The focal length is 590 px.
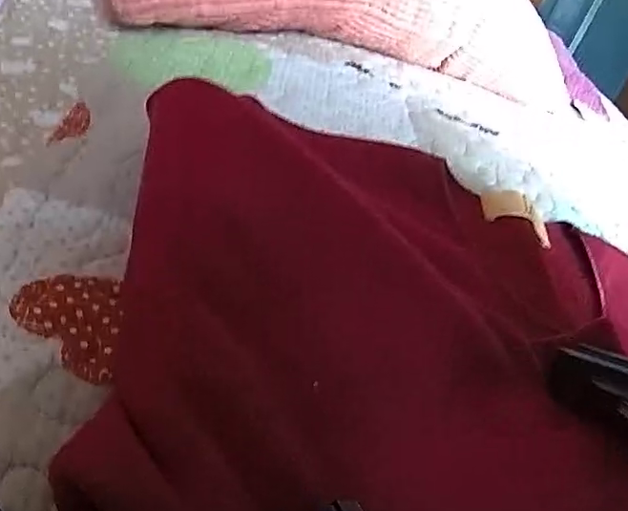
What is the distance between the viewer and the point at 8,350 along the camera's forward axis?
133 mm

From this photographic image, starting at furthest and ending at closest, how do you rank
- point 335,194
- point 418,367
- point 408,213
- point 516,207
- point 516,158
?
point 516,158, point 516,207, point 408,213, point 335,194, point 418,367

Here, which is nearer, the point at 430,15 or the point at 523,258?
the point at 523,258

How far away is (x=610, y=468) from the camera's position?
0.184m

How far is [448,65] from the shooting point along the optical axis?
45.7 centimetres

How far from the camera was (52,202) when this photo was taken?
0.182 metres

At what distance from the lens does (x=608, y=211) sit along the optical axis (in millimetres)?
414

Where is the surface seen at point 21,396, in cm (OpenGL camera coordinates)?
(-7.0, -3.3, -12.6)

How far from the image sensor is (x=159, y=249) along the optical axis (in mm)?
145

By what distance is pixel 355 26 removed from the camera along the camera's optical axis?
1.293ft

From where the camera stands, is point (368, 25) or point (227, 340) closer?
point (227, 340)

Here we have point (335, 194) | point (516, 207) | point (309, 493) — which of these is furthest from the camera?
point (516, 207)

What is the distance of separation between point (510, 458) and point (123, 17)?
27.7 centimetres

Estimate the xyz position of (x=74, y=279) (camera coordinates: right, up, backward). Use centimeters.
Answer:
(-6.9, -0.6, -16.2)

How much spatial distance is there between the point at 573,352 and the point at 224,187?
12.9cm

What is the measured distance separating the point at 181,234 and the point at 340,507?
79 millimetres

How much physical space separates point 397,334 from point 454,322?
2.6 cm

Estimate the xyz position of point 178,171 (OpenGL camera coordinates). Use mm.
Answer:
(-38, 25, -165)

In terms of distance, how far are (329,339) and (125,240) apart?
0.256ft

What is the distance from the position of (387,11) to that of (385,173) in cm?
18.2

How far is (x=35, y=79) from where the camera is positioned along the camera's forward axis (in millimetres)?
239

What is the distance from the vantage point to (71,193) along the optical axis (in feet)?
0.621

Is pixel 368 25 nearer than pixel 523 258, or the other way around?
pixel 523 258
